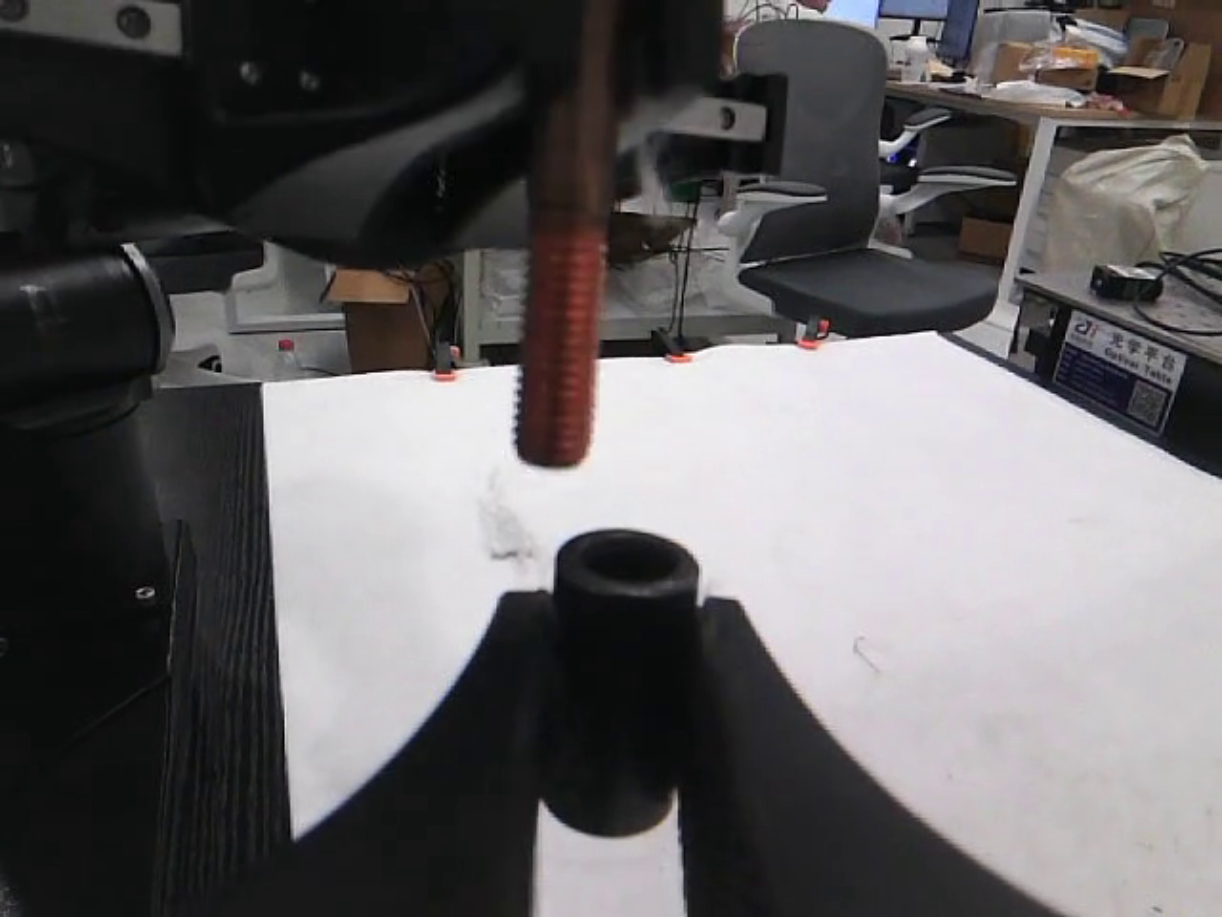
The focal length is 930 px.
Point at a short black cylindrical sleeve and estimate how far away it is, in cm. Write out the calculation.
Position in the image: (615, 746)
Opposite edges: (608, 838), (634, 531)
Size in pixels = sqrt((634 - 608)^2 + (838 - 531)^2) = 308 px
Real size ≈ 3.7 cm
Depth = focal length * real size / size in pixels = 930 * 3.7 / 308 = 11.2 cm
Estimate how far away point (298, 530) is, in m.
0.499
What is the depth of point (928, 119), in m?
3.473
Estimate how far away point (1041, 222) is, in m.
3.438
